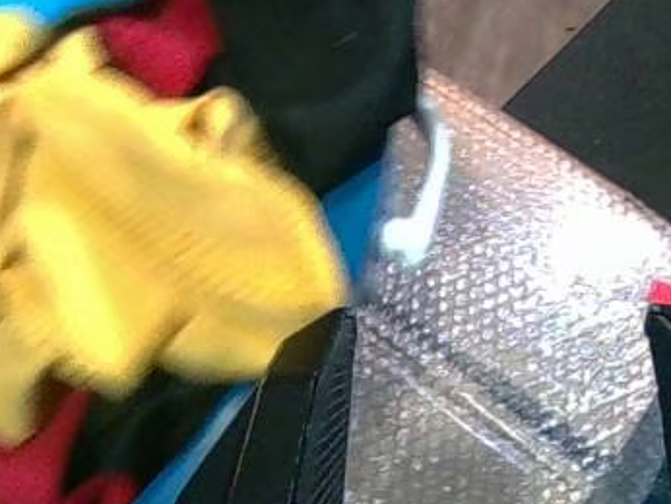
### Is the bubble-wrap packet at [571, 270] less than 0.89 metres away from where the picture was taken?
yes

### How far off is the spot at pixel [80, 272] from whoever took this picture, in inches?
It's about 5.2 inches away.

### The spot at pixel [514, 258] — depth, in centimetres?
It's 42.7 centimetres away.

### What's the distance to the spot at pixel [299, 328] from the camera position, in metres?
The depth is 0.121 metres.

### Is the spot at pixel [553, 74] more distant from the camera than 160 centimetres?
no

